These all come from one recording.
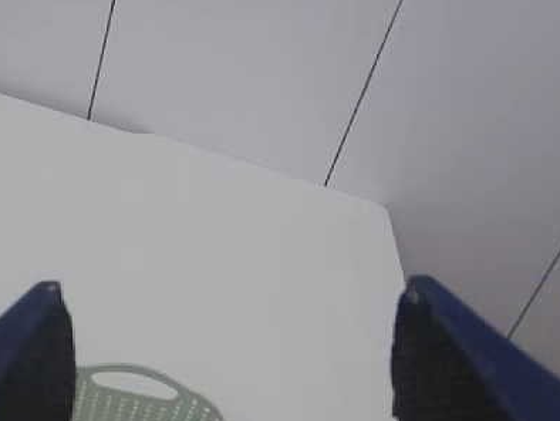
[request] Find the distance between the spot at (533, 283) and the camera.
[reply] 120.7 centimetres
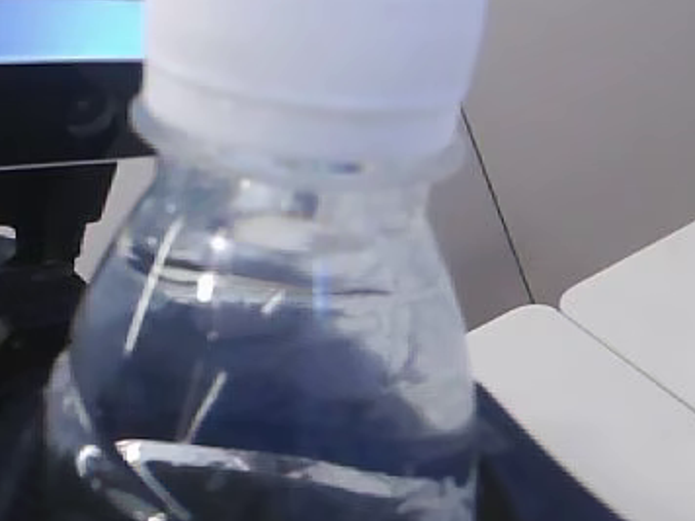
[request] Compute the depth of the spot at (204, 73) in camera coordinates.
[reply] 8.5 centimetres
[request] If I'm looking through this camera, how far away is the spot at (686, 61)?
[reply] 144.6 centimetres
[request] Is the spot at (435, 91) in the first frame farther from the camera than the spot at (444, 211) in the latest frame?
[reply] No
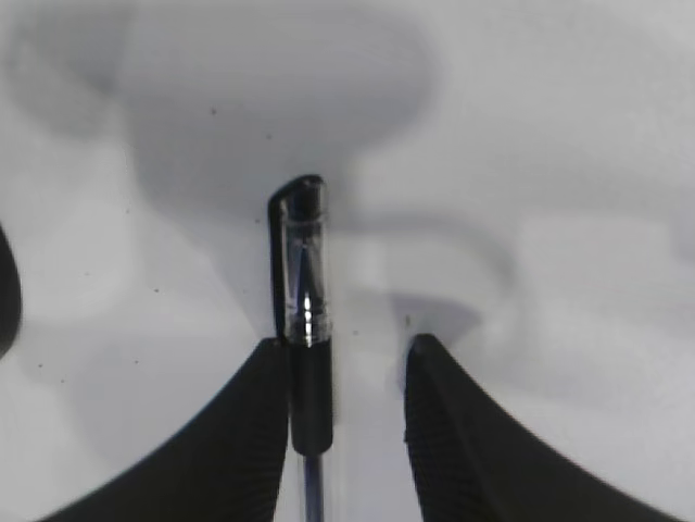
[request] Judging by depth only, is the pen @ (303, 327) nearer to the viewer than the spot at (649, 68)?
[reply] No
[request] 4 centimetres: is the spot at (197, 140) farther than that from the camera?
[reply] Yes
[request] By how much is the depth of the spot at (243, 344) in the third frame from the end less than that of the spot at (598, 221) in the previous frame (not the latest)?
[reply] 76.7 centimetres
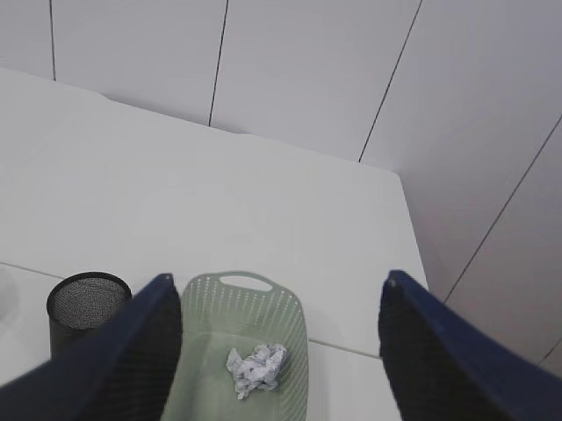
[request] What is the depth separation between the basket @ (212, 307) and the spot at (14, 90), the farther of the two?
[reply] 44.2 centimetres
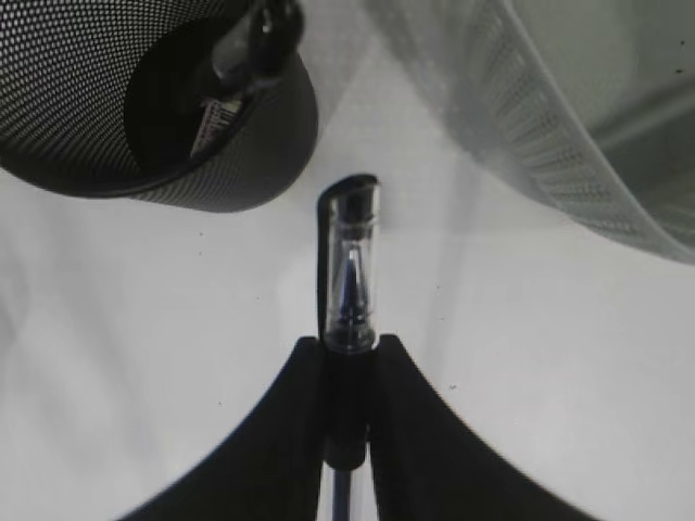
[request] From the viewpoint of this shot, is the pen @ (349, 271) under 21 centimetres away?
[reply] Yes
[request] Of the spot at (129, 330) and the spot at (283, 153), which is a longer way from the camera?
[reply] The spot at (129, 330)
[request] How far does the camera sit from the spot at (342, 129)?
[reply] 22.0 centimetres
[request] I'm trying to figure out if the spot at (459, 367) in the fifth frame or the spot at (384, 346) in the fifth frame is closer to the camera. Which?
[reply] The spot at (384, 346) in the fifth frame
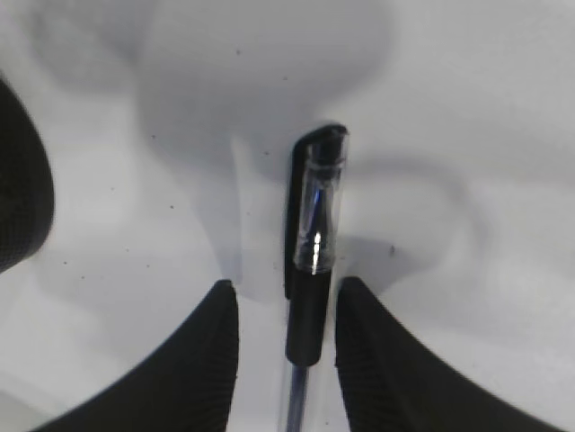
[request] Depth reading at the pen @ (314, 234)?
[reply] 10.3 centimetres
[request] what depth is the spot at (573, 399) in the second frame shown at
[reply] 80.8 centimetres
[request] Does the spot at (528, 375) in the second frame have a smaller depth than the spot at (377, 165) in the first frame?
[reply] Yes
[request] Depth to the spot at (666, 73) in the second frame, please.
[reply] 145.0 centimetres
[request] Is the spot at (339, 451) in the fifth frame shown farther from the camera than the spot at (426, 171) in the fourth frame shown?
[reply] No
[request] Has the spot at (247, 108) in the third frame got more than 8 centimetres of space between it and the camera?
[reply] Yes
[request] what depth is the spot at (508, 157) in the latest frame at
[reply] 9.0 centimetres
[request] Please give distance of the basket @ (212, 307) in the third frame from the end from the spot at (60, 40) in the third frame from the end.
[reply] 81.3 centimetres
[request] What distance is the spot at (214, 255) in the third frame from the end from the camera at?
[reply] 70.7 centimetres
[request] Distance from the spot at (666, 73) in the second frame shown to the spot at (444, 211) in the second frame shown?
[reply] 37.7 centimetres
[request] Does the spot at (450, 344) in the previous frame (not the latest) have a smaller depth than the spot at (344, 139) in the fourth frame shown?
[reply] Yes
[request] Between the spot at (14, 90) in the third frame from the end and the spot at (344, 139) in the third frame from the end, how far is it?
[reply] 78.6 centimetres
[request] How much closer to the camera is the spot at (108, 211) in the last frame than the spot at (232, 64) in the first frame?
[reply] 89.0 centimetres
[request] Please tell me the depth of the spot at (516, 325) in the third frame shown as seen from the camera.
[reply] 10.6 centimetres
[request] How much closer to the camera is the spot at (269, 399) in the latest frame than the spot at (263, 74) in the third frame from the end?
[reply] 86.7 centimetres
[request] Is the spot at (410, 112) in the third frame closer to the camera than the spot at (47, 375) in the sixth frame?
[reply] Yes
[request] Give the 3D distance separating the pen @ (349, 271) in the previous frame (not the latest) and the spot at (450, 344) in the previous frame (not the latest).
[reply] 12.7 centimetres
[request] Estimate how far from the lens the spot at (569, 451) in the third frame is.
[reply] 11.4 centimetres
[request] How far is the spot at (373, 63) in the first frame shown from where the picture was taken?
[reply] 101.4 centimetres
